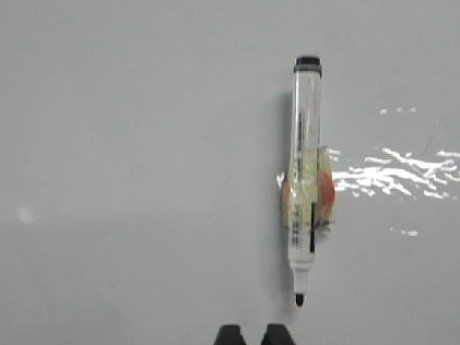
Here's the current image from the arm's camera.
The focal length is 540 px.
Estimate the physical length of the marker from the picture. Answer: 13.4 cm.
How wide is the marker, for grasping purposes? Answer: 1.6 cm.
